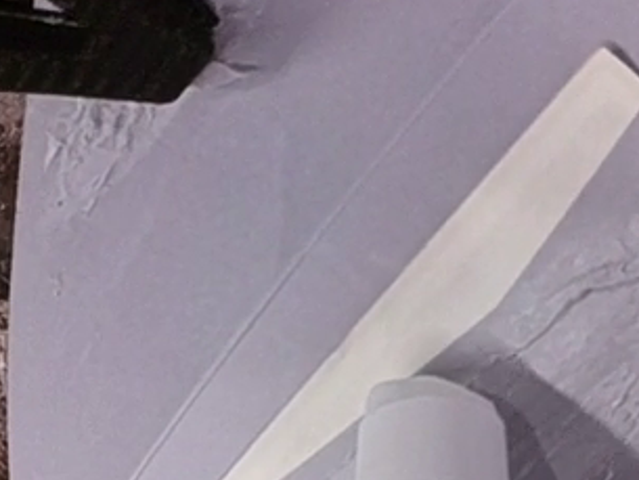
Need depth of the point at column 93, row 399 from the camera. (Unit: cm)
~14.1 cm
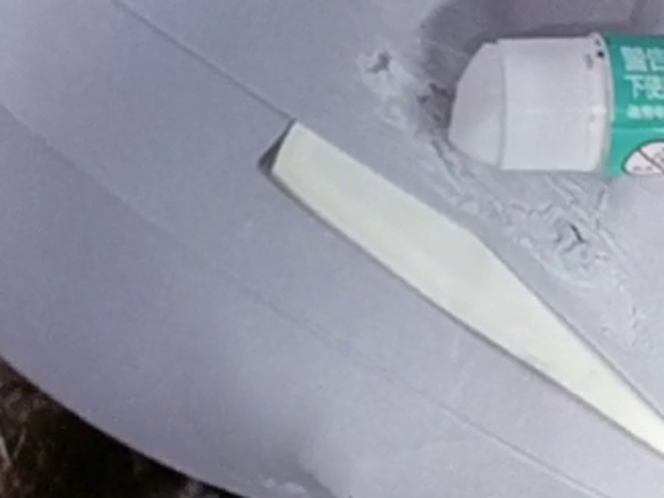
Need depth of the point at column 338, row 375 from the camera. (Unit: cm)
~10.7 cm
